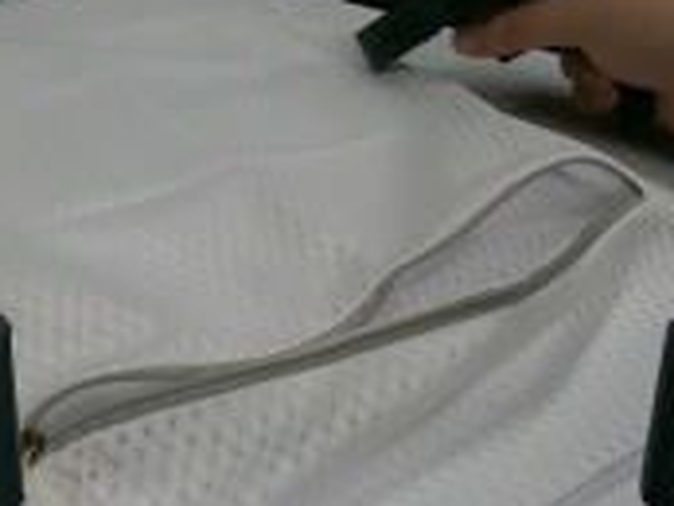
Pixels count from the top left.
(1) Quick one: depth of pixel (107, 235) (inches)? Digits only.
Solution: 12.1
(2) Depth estimate for pixel (364, 184), please. Report lengths in inches. Digits only.
Solution: 14.0
(3) In this image, is pixel (379, 469) over 7 inches away from the camera?
Solution: yes
(4) Compare the depth of pixel (196, 110) and pixel (188, 360). Which is farther?
Solution: pixel (196, 110)
(5) Let me know the depth of pixel (142, 239). Report lengths in inches. Digits only.
Solution: 12.0
(6) Estimate the distance between the camera and pixel (551, 321). Report lengths in inches. Digits only.
Solution: 11.4
